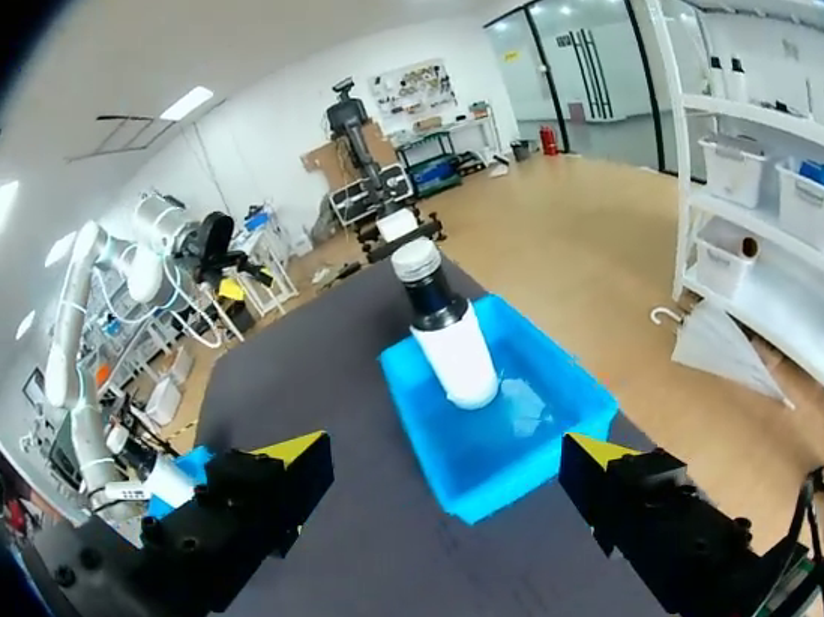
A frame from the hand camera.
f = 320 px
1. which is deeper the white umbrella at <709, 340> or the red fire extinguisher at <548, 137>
The red fire extinguisher
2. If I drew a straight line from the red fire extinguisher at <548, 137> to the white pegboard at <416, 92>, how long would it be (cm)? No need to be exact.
Roughly 192 cm
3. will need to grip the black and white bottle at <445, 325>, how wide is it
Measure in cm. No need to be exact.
Roughly 6 cm
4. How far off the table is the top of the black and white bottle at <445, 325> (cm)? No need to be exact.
Roughly 20 cm
